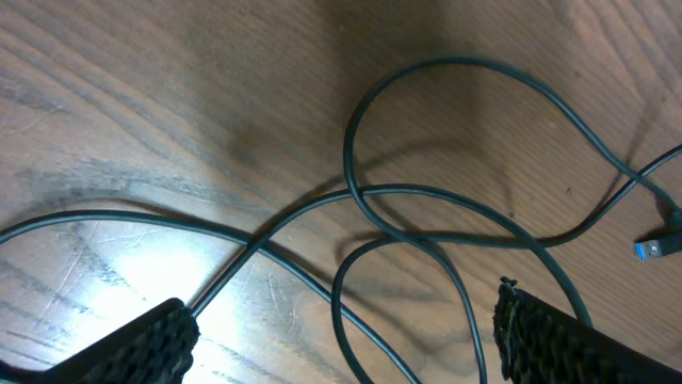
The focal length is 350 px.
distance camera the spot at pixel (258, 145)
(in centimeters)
16.8 centimeters

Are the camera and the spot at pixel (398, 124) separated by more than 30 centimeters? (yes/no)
no

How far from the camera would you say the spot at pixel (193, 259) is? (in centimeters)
16.7 centimeters

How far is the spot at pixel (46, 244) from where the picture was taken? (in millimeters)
150 millimeters

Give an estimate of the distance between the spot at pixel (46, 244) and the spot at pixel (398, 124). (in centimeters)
17.4 centimeters

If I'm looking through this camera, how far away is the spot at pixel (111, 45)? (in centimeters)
14.6 centimeters

